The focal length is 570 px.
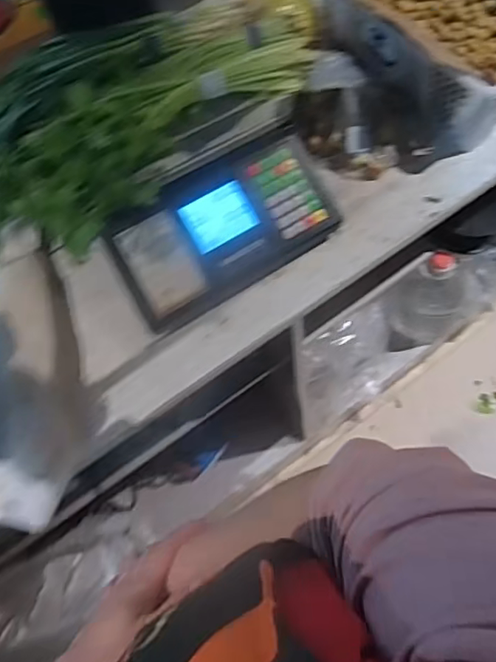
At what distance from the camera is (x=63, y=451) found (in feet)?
2.327

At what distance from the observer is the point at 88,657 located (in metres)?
0.513

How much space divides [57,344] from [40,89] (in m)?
0.328

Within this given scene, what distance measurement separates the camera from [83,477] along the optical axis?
105.6 centimetres

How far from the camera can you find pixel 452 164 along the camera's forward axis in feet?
2.812

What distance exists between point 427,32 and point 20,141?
70.8 cm

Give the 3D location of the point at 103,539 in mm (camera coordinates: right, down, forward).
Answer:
(-236, 330, 1067)

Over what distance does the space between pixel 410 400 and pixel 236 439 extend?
0.470 meters

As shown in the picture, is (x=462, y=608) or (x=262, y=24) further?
(x=262, y=24)

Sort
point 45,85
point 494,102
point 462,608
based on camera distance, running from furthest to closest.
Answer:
1. point 494,102
2. point 45,85
3. point 462,608

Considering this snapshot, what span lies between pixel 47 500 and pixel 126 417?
0.119m

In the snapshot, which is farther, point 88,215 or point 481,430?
point 481,430

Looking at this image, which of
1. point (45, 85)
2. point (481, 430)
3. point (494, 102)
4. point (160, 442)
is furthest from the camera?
point (481, 430)

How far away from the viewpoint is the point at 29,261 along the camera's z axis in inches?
33.08

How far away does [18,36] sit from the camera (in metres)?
2.125

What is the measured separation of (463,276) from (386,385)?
368 mm

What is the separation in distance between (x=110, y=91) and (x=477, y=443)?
1.229 meters

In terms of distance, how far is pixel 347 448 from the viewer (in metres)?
0.438

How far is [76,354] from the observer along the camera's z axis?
80.5cm

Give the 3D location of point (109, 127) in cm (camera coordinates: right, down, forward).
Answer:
(-17.8, -26.1, 70.1)

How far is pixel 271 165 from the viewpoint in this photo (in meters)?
0.764

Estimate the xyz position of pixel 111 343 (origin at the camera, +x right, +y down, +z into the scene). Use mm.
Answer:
(-187, 10, 821)

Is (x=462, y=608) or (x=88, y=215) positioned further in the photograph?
(x=88, y=215)
